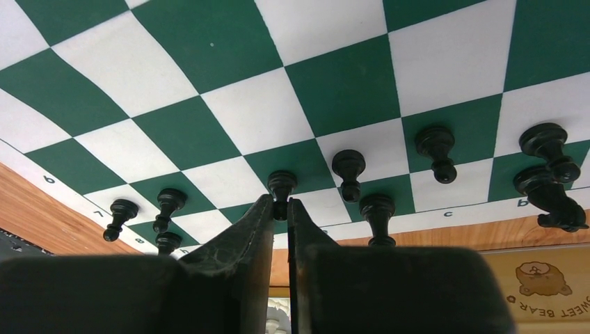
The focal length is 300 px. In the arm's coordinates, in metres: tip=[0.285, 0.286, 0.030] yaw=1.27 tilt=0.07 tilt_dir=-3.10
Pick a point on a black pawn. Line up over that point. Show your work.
Black pawn: at (349, 165)
Where the gripper would land: (280, 190)
Offset right in the image ≈ 0.033 m
Offset up in the image ≈ 0.021 m
Image right, in the arm's axes = (cos(yaw), sin(yaw)) = (cos(1.27), sin(1.27)) = (0.296, 0.955)
Image up, in the arm's axes = (-sin(yaw), cos(yaw)) = (-0.955, 0.296)
Move = offset right * image right + offset up * image up = 0.033 * (0.296, 0.955) + 0.021 * (-0.955, 0.296) = (-0.010, 0.038) m
Target = tip + move = (0.285, 0.286) + (-0.010, 0.038) = (0.275, 0.324) m
Distance to move = sqrt((-0.010)^2 + 0.038^2) = 0.039 m
Lined up before moving (within 0.02 m)? 0.039 >= 0.02, so no
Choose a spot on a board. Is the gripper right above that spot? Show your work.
Board: at (187, 95)
Where the gripper would land: (280, 190)
Offset right in the image ≈ -0.035 m
Offset up in the image ≈ 0.053 m
Image right, in the arm's axes = (cos(yaw), sin(yaw)) = (cos(1.27), sin(1.27)) = (0.296, 0.955)
Image up, in the arm's axes = (-sin(yaw), cos(yaw)) = (-0.955, 0.296)
Move = offset right * image right + offset up * image up = -0.035 * (0.296, 0.955) + 0.053 * (-0.955, 0.296) = (-0.061, -0.018) m
Target = tip + move = (0.285, 0.286) + (-0.061, -0.018) = (0.224, 0.268) m
Distance to move = sqrt((-0.061)^2 + (-0.018)^2) = 0.064 m
Lined up (within 0.02 m)? 0.064 >= 0.02, so no
